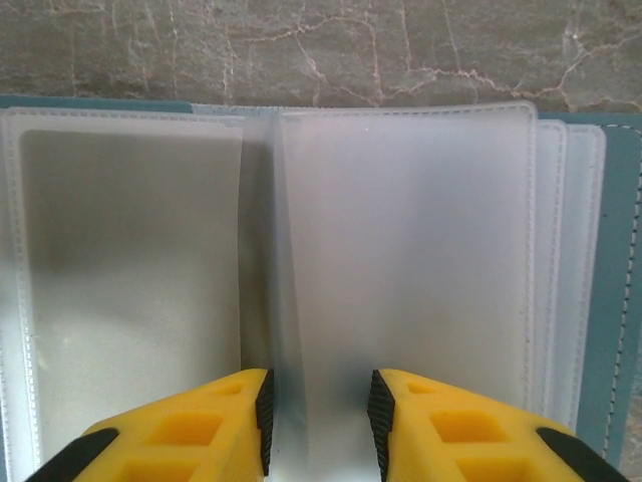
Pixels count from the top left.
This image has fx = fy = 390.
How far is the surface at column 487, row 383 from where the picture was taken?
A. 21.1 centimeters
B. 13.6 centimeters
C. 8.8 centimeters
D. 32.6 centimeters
C
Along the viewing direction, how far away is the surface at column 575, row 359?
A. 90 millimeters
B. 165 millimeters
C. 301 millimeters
A
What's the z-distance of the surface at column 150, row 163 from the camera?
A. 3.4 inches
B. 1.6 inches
A
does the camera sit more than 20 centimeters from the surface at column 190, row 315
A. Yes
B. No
B
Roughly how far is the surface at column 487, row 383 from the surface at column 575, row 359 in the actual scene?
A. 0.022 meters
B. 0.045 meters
A
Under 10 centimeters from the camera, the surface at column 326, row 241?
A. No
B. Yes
B
